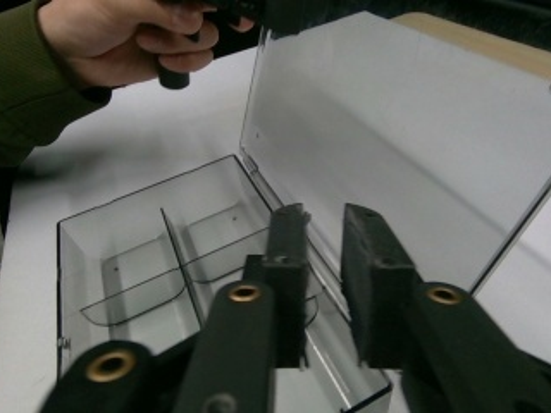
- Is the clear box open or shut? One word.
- Open
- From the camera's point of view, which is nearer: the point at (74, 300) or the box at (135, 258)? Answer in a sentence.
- In this photo, of the point at (74, 300) and the box at (135, 258), the one closer to the camera is the point at (74, 300).
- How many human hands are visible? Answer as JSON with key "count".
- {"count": 1}
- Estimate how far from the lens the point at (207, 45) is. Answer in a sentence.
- The camera sees the point at (207, 45) at a depth of 265 millimeters.
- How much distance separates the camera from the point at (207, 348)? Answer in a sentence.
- The distance from the camera to the point at (207, 348) comes out to 57 millimeters.
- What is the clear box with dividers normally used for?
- It is used for storing and sorting small items.
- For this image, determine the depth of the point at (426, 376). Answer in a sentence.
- The camera sees the point at (426, 376) at a depth of 63 millimeters.
